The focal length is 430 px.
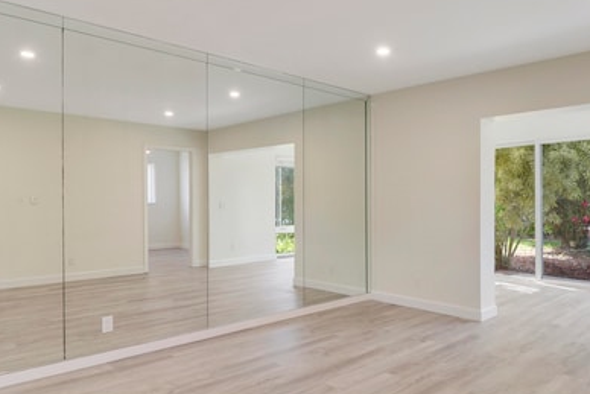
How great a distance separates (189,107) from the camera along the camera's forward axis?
4.54 m

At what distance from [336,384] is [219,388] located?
2.70 ft

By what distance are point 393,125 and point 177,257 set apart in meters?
3.00

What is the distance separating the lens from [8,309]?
154 inches

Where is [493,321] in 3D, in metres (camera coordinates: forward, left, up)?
(4.44, -2.19, -1.37)

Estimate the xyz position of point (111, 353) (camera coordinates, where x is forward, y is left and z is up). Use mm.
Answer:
(3863, 1482, -1310)

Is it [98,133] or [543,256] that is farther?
[543,256]

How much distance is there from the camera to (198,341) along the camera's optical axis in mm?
4236

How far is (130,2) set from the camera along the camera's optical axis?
328 centimetres

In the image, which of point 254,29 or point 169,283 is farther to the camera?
point 169,283

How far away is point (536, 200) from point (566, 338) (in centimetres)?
315

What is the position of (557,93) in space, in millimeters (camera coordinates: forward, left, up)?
(3882, -2562, 1010)

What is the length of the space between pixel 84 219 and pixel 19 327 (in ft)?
3.22

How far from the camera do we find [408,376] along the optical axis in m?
3.15

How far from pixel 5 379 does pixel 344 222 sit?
11.6 feet

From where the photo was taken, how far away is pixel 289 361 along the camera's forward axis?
11.8ft

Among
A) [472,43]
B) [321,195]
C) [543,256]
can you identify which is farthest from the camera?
[543,256]

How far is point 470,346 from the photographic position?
372 cm

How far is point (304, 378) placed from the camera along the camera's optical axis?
3.23 metres

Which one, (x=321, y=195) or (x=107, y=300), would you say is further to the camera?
(x=321, y=195)

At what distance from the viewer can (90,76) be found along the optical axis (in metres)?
4.06

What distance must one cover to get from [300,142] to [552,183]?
407cm

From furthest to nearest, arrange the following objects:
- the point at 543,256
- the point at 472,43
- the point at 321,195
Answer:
1. the point at 543,256
2. the point at 321,195
3. the point at 472,43
